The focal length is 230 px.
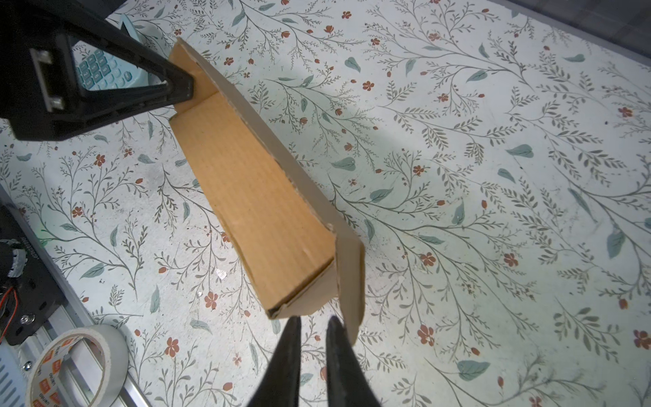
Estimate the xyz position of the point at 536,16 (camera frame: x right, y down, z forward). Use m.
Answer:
(0.342, -0.265, 0.352)

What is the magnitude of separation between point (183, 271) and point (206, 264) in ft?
0.102

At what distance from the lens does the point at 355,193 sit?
0.299 metres

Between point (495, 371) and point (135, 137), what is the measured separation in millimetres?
550

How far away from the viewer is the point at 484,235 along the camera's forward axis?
0.883 feet

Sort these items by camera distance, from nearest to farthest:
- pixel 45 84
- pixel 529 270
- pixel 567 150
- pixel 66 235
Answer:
1. pixel 45 84
2. pixel 529 270
3. pixel 567 150
4. pixel 66 235

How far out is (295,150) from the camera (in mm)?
325

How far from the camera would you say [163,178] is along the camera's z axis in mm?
336

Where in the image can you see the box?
[260,197]

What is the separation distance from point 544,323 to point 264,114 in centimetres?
41.4

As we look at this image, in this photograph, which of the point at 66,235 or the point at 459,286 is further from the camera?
the point at 66,235

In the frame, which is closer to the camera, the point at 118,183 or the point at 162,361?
the point at 162,361

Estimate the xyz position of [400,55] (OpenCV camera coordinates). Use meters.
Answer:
(0.132, -0.208, 0.352)

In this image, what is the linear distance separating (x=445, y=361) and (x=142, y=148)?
481 millimetres

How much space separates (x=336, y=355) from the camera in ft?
0.234

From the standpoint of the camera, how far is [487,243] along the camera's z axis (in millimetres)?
267

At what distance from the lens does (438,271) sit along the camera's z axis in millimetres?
264

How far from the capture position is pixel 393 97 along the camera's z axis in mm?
333
